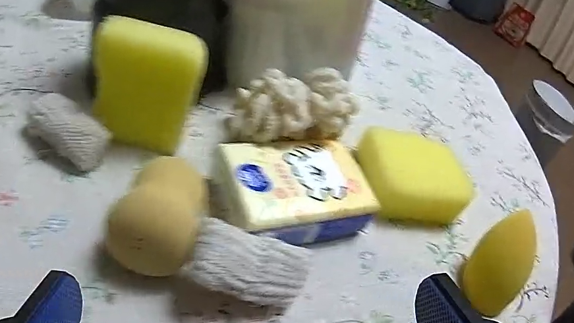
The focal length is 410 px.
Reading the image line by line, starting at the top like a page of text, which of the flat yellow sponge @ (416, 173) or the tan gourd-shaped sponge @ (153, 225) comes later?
The tan gourd-shaped sponge.
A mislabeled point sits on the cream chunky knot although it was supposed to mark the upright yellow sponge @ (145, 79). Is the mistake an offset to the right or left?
Right.
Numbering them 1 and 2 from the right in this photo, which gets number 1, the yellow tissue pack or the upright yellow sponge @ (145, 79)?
The yellow tissue pack.
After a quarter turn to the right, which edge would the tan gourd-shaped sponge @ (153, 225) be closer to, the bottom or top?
Top.
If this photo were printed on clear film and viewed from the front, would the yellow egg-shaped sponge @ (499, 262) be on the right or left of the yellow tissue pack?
Right.
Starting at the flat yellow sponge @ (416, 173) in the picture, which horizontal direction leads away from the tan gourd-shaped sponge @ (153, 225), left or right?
Right.
